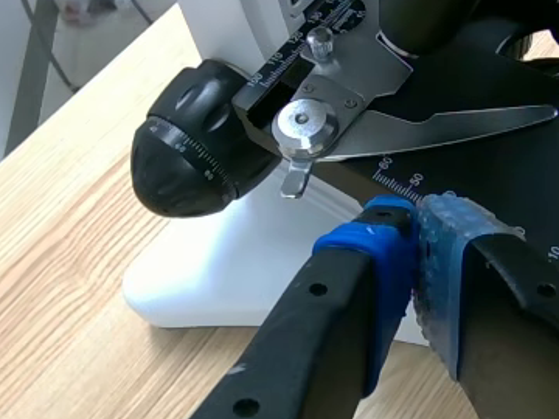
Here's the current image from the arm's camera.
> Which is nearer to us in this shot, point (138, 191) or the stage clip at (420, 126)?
stage clip at (420, 126)
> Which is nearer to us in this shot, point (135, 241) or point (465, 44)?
point (465, 44)
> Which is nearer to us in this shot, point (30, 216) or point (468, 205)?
point (468, 205)
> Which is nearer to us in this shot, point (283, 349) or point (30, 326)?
point (283, 349)
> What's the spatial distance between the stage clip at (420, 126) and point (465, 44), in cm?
3.3
